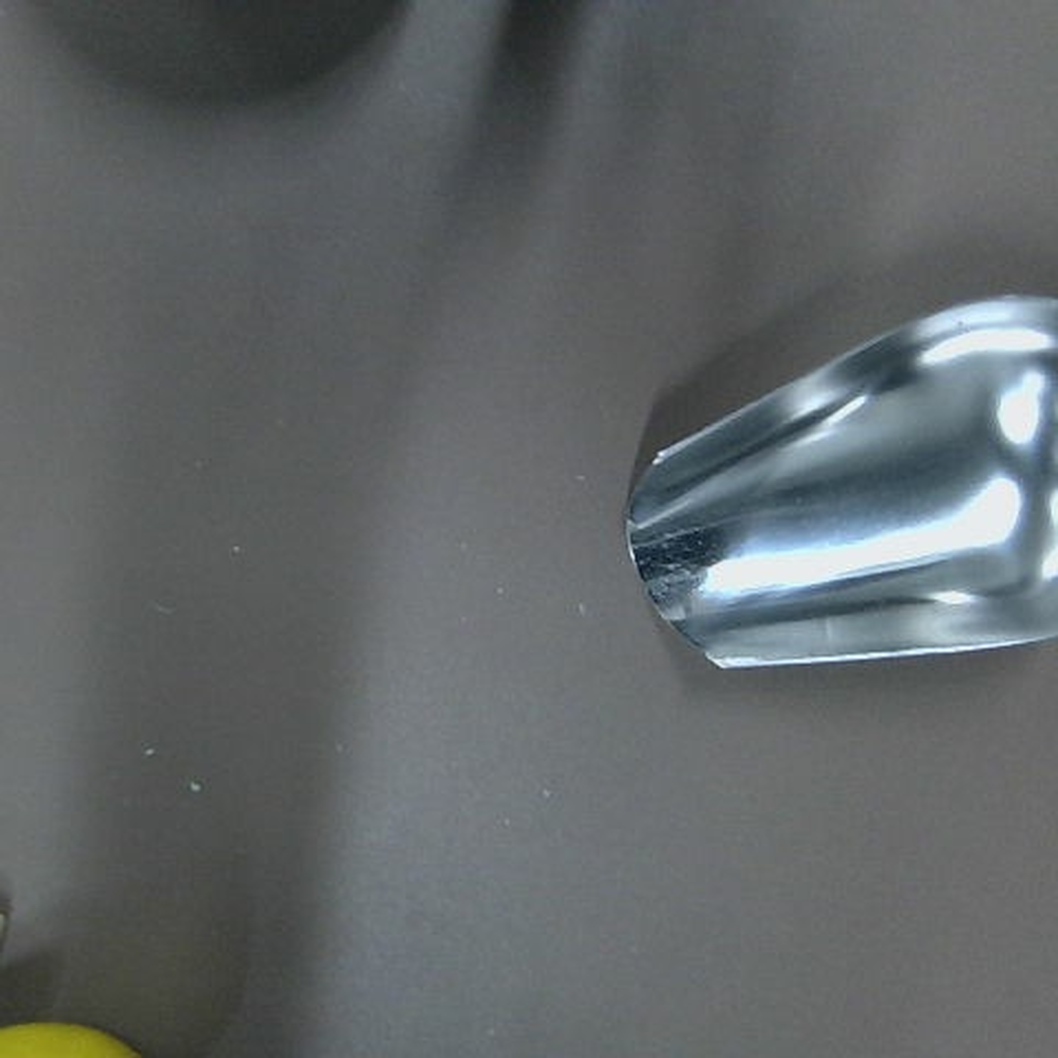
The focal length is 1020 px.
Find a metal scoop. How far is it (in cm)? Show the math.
Location: (895, 505)
Edges: (853, 351), (879, 656)
Span in pixels = sqrt((879 - 853)**2 + (656 - 351)**2) = 306 px
True span ~ 8.9 cm
Depth = focal length * true span / span in pixels = 1020 * 8.9 / 306 = 29.7 cm
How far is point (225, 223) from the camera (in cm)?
32.3
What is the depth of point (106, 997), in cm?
35.4
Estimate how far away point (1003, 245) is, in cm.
30.7
